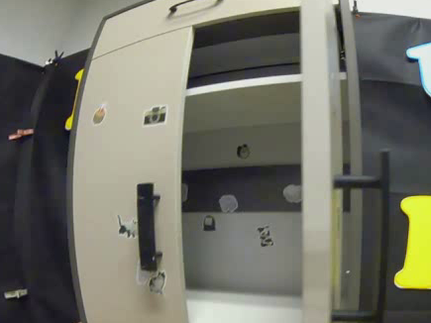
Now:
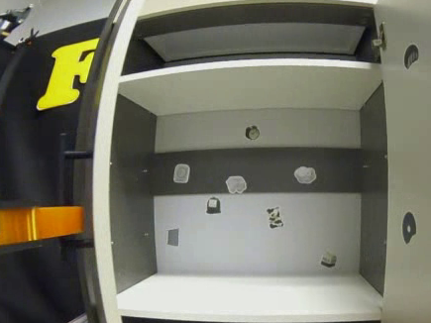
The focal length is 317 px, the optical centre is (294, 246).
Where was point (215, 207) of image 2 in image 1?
[210, 225]
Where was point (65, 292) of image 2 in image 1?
hidden
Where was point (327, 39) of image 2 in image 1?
hidden
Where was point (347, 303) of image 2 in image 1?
out of view
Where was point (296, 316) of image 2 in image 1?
out of view
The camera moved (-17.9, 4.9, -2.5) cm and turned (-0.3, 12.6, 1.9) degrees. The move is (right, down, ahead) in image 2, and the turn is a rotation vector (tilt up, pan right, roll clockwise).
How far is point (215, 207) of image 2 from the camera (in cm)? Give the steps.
Match in image 1: (210, 225)
Lens distortion: too large to triangulate
Depth ≈ 70.4 cm
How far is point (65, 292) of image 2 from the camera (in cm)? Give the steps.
Match in image 1: hidden, so can't triangulate
Depth ≈ 86.0 cm
